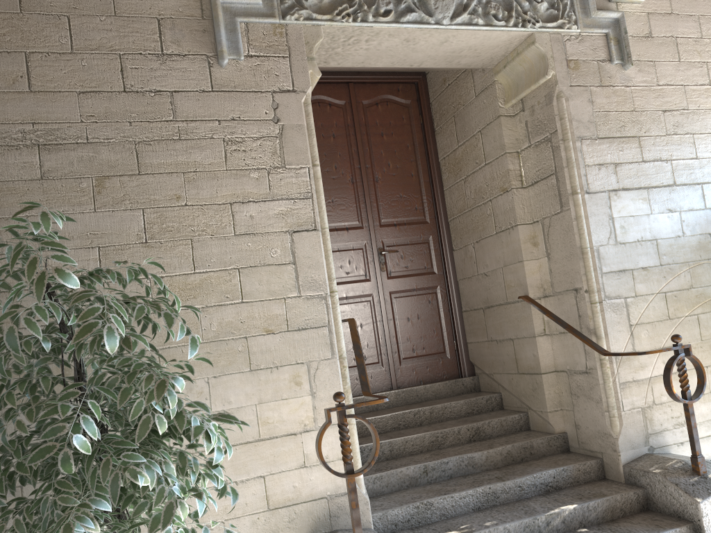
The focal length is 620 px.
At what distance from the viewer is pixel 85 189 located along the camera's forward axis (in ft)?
7.60

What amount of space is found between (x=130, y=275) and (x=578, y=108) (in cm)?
235

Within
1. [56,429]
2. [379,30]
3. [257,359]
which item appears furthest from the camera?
[379,30]

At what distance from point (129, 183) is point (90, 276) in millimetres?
760

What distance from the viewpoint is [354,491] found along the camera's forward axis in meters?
2.19

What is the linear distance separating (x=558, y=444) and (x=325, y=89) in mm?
2563

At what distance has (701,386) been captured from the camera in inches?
107

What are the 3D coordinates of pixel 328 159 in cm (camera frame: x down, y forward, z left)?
(-86, 391, 17)

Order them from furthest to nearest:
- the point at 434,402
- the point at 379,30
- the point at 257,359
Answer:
1. the point at 434,402
2. the point at 379,30
3. the point at 257,359

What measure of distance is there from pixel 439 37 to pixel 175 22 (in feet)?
4.05

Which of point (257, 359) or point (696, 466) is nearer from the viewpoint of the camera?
point (257, 359)

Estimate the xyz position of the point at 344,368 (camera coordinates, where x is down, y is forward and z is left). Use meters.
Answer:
(0.30, 2.56, 0.05)

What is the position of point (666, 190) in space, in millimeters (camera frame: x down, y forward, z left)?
(-544, 3194, -1613)

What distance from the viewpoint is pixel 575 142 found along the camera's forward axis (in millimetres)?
3048

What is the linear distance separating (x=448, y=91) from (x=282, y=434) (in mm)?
2513

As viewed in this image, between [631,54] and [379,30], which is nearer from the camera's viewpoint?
[379,30]

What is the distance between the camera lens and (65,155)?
231 cm

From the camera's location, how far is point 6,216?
2.23m

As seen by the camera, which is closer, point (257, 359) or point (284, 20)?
point (257, 359)

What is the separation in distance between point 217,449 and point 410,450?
1.77m

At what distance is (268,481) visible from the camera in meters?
2.41

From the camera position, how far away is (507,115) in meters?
3.40

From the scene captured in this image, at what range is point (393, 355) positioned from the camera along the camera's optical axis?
3.90 meters
